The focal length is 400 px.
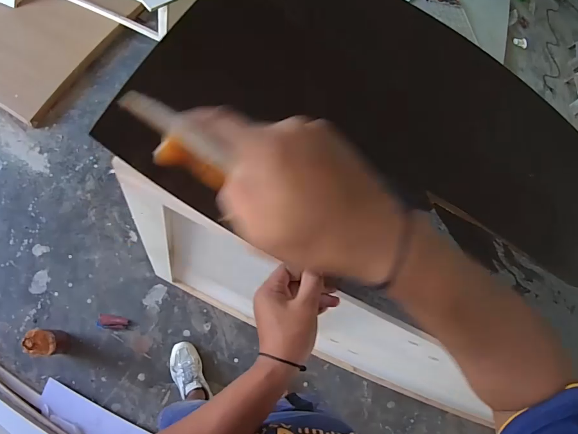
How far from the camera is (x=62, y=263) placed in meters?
1.253

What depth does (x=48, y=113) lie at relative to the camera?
1.352 metres

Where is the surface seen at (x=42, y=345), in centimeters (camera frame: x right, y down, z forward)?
(-69.7, 36.7, 93.1)

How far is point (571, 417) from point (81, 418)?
138.2 centimetres

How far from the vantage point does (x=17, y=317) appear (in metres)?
1.147

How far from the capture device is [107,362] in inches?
47.10

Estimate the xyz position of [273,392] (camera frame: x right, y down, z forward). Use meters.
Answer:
(-0.013, 0.174, 0.367)

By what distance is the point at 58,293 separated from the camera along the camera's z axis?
1.219m

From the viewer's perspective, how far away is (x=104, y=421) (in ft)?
3.617

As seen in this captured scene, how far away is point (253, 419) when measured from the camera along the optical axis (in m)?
0.356

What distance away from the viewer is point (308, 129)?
0.216 meters

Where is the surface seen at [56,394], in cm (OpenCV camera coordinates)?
(-78.5, 61.0, 109.1)

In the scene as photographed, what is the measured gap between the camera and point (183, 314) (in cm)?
133.1
